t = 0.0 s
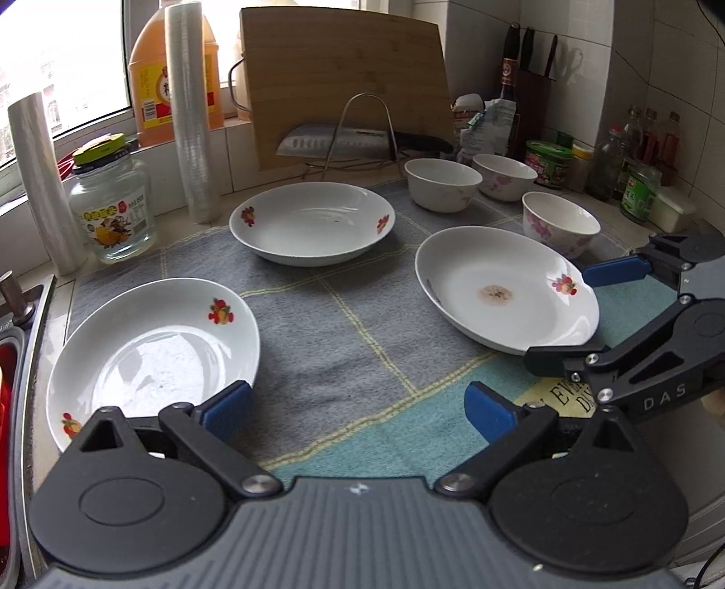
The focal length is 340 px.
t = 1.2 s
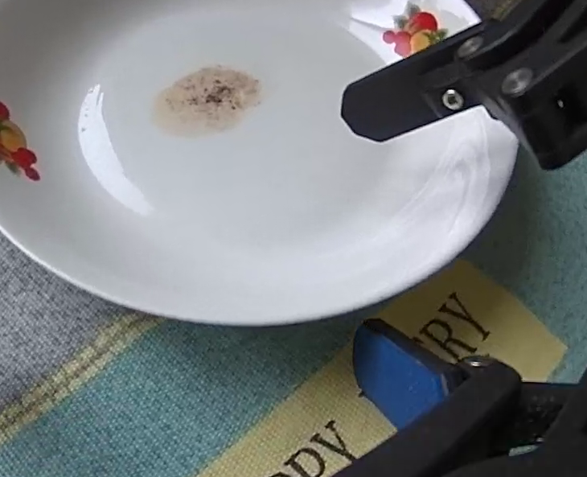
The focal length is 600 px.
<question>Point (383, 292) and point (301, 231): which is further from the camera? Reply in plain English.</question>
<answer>Comparing point (301, 231) and point (383, 292), the more distant object is point (301, 231).</answer>
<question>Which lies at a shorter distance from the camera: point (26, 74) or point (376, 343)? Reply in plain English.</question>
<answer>Depth-wise, of point (26, 74) and point (376, 343), the nearer is point (376, 343).</answer>
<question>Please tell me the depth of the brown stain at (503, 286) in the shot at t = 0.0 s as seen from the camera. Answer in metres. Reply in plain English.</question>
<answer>The range from the camera to the brown stain at (503, 286) in the shot at t = 0.0 s is 0.318 m.</answer>
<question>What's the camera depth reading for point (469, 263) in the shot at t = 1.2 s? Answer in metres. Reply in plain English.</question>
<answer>By my estimate, point (469, 263) in the shot at t = 1.2 s is 0.186 m from the camera.</answer>
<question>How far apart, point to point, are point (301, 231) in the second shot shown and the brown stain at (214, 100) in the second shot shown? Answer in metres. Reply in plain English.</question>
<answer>A string stretched from point (301, 231) in the second shot shown to the brown stain at (214, 100) in the second shot shown would measure 0.059 m.</answer>
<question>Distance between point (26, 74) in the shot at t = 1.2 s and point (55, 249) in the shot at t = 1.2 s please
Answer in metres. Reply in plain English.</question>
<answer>The distance of point (26, 74) in the shot at t = 1.2 s from point (55, 249) in the shot at t = 1.2 s is about 0.082 m.</answer>
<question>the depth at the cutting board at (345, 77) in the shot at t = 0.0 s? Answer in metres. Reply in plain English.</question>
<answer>The z-distance from the camera to the cutting board at (345, 77) in the shot at t = 0.0 s is 0.417 m.</answer>
